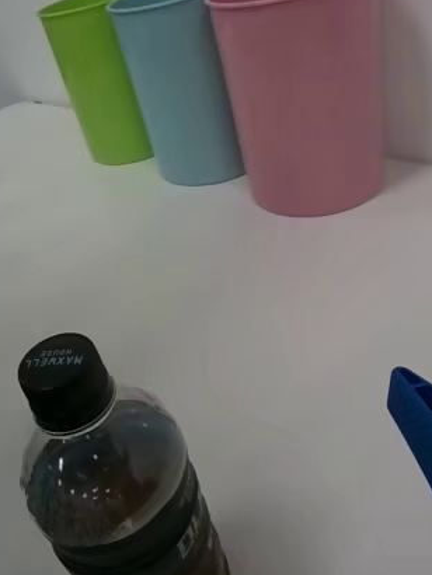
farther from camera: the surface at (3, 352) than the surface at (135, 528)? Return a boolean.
true

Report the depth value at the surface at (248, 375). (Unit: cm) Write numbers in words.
forty-three centimetres

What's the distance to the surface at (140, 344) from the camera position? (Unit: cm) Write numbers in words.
forty-eight centimetres

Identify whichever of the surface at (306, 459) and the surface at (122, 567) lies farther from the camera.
the surface at (306, 459)

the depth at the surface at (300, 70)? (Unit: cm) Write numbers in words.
forty-eight centimetres

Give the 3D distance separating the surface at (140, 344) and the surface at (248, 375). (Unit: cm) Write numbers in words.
ten centimetres

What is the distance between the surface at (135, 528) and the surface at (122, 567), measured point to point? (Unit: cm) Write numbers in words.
two centimetres

